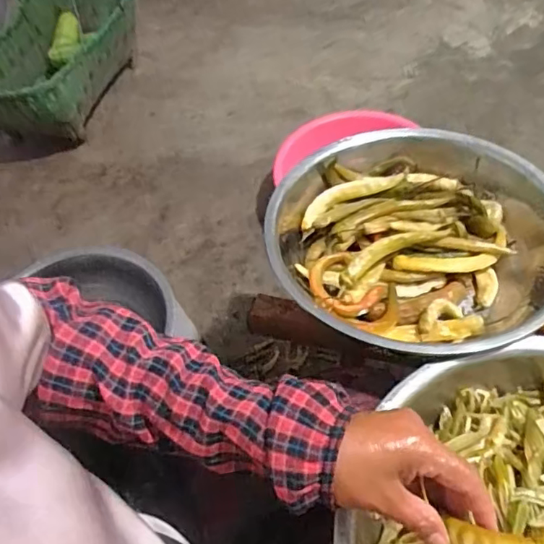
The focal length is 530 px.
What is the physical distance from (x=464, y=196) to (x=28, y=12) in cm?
139.7

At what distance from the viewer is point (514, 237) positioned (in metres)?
0.669

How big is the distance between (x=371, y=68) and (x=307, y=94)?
24.8 cm

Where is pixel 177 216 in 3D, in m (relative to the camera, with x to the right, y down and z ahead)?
(-0.215, -0.126, 1.234)

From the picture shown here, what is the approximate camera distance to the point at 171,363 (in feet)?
1.231

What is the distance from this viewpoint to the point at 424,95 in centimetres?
150.3

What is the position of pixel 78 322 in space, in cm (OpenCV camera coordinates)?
(-13.7, 3.6, 38.3)

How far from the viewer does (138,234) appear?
1.242 meters

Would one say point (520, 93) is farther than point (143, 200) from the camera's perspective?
Yes

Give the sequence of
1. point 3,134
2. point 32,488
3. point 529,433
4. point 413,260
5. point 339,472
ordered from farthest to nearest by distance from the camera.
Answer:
1. point 3,134
2. point 413,260
3. point 529,433
4. point 339,472
5. point 32,488

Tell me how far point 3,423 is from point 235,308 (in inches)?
32.22

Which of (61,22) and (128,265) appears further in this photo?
(61,22)

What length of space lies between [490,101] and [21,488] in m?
1.515

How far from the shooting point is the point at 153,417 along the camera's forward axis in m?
0.374

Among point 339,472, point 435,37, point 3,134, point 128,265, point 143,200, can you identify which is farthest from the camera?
point 435,37

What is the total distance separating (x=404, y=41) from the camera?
5.276 feet

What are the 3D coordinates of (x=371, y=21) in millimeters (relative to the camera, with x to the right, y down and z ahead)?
(318, -796, 1716)

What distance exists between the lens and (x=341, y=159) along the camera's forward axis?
701mm

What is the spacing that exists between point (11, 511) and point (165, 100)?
144.6cm

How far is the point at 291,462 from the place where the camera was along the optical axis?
33.1cm

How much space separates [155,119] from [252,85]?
0.302 metres

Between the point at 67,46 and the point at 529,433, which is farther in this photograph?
the point at 67,46

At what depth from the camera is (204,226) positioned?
121.0 centimetres
